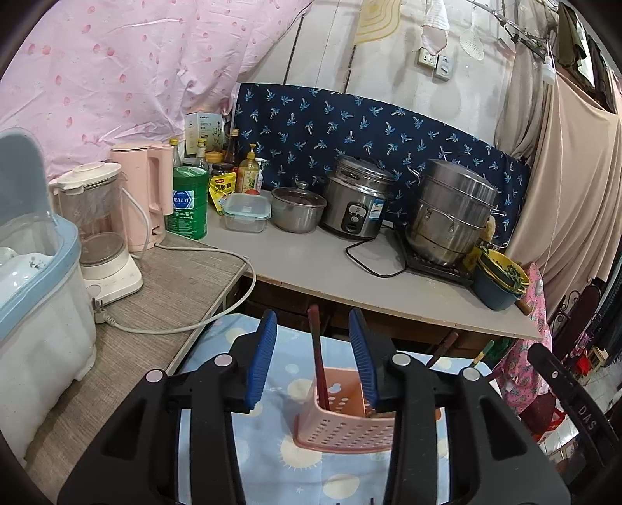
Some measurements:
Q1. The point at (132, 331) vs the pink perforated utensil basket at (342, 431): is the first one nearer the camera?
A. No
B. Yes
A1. A

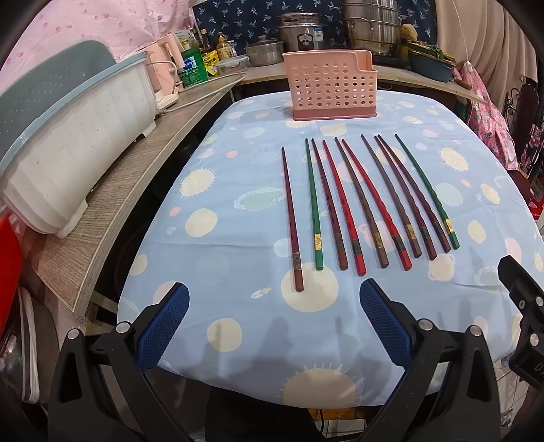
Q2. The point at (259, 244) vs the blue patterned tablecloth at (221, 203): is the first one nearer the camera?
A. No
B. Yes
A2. B

